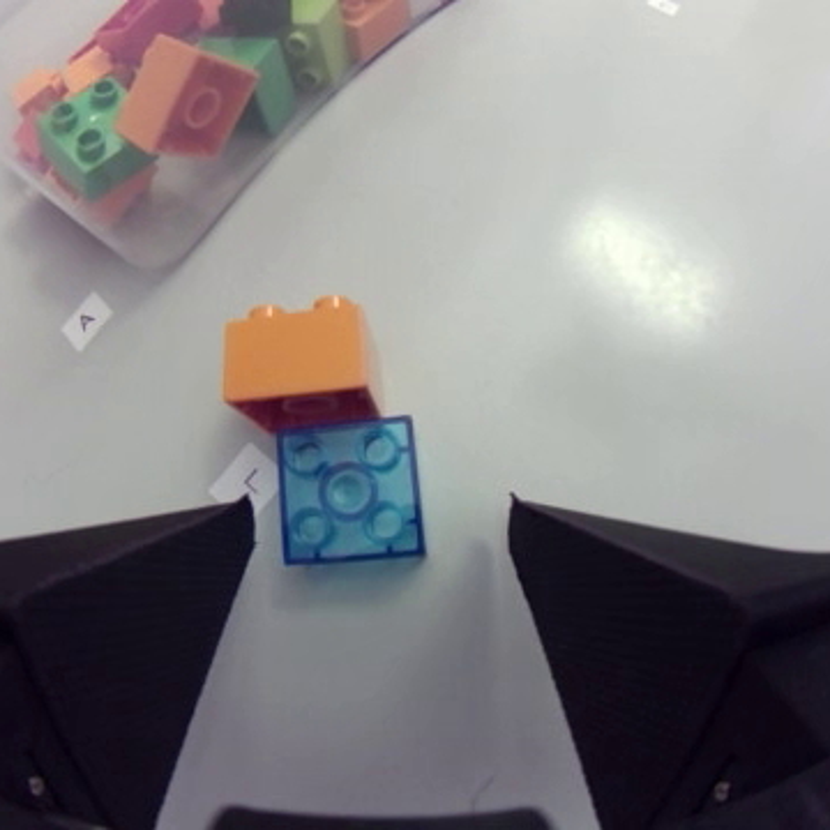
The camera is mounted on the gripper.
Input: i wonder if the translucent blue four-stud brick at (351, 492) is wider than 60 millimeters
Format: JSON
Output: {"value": false}
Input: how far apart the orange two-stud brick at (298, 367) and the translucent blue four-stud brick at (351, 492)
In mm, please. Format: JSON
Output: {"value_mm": 29}
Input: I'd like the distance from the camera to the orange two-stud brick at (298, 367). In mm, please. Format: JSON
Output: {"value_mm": 109}
